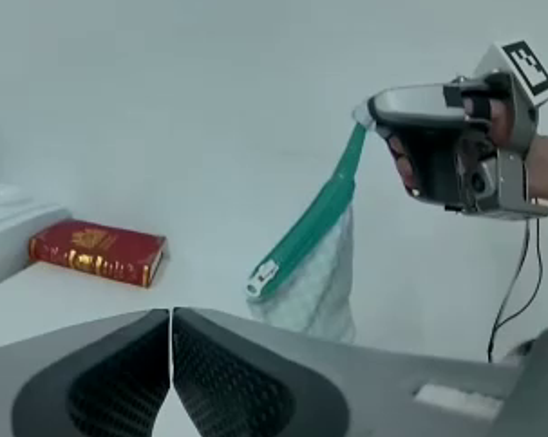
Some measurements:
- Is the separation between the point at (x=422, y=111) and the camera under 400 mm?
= Yes
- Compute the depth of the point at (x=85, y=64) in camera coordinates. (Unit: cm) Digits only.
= 51.1
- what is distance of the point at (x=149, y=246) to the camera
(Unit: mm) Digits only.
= 582
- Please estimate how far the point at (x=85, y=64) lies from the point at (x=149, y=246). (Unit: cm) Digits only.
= 50.7
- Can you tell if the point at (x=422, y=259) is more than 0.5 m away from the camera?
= Yes
